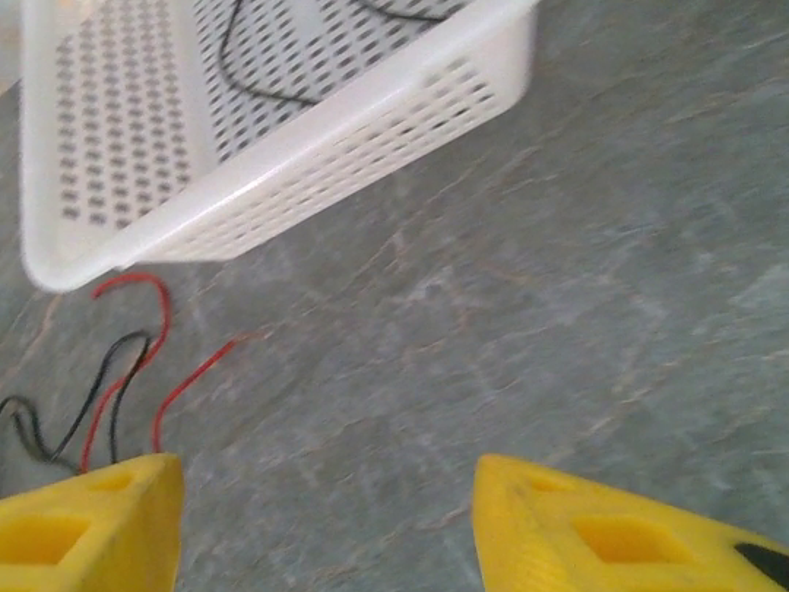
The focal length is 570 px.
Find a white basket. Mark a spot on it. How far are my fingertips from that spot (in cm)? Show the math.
Where the fingertips would meet: pixel (329, 482), depth ≈ 9.3 cm
White basket: pixel (154, 162), depth ≈ 34.0 cm
Forward = object depth − fingertip depth = 34.0 − 9.3 = 24.7 cm
Right of the fingertips ≈ -10.4 cm
Down from the fingertips ≈ -9.7 cm
Straight-line distance = √(forward² + right² + down²) = √(24.7² + (-10.4)² + (-9.7)²) = 28.5 cm
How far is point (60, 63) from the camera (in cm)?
32.7
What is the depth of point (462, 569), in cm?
22.9
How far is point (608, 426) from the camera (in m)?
0.213
